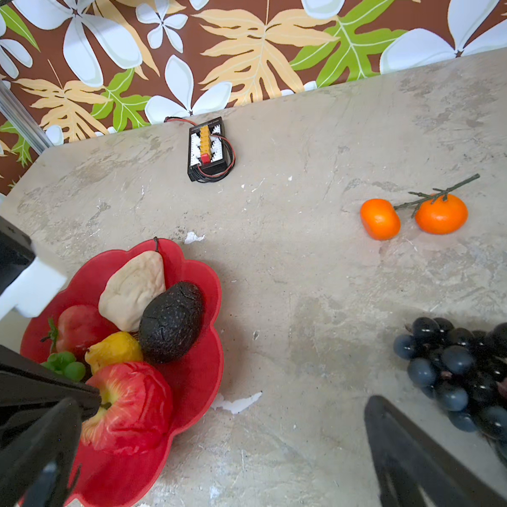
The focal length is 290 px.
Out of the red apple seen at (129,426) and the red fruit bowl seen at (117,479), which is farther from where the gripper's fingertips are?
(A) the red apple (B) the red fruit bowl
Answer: B
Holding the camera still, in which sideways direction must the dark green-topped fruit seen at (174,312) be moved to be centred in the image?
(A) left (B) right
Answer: B
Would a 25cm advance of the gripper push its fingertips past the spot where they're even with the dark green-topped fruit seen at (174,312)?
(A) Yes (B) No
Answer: A
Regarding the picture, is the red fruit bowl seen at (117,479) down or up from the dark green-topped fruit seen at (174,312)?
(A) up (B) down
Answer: B
